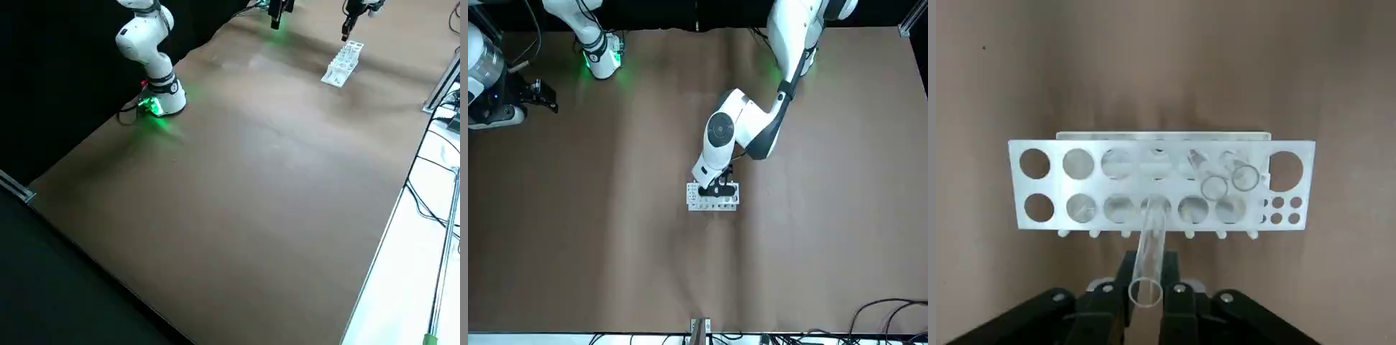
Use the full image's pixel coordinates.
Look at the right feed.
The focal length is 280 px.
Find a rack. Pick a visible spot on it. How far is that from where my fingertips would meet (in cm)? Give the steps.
Where the fingertips would meet: at (1152, 267), depth ≈ 15.6 cm
Rack: at (1044, 184), depth ≈ 20.6 cm
Forward = object depth − fingertip depth = 20.6 − 15.6 = 5.0 cm
Right of the fingertips ≈ -8.3 cm
Down from the fingertips ≈ -4.5 cm
Distance = √(forward² + right² + down²) = √(5.0² + (-8.3)² + (-4.5)²) = 10.7 cm
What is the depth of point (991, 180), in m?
0.307
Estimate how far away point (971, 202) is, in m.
0.313
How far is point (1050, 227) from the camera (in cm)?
21.3
